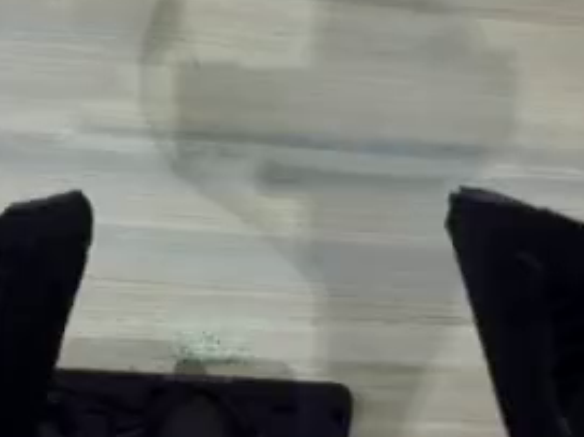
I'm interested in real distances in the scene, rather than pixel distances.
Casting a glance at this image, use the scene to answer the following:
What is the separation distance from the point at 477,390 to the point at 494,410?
2.1 cm

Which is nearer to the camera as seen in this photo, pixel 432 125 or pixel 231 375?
pixel 432 125

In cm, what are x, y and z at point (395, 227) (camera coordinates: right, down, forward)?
(6.4, 0.5, 49.4)

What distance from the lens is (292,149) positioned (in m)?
0.47

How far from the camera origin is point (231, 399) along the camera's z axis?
51.3 centimetres

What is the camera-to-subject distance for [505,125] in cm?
48.1

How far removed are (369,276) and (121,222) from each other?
158 mm

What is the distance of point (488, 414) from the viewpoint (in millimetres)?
543

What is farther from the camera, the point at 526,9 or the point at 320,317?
the point at 320,317

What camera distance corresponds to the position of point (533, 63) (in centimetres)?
47.2

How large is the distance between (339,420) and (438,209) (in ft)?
0.50

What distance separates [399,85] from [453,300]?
0.14 m

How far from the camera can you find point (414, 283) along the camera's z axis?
1.663ft

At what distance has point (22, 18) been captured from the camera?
431 mm

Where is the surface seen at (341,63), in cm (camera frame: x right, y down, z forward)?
(2.9, -9.1, 45.9)

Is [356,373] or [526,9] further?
[356,373]

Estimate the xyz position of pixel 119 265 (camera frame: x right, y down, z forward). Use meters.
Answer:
(-0.106, 0.029, 0.482)

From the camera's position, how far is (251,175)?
47.4 cm

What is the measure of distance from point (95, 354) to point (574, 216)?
31.4 centimetres

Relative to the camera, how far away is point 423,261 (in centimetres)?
50.3

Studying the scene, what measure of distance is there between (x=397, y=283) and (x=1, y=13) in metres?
0.29
